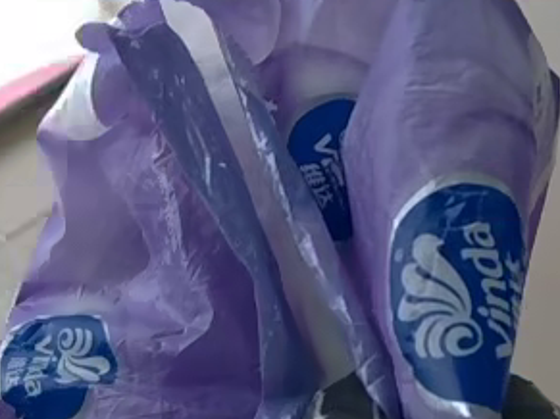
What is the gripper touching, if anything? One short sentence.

It seems to be touching the crinkled plastic packaging, as dark parts at the bottom edge meet it.

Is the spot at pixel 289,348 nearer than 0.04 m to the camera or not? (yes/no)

No.

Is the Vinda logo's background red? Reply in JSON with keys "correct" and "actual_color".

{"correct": false, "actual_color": "blue"}

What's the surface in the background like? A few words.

Pale, with a pinkish-red strip

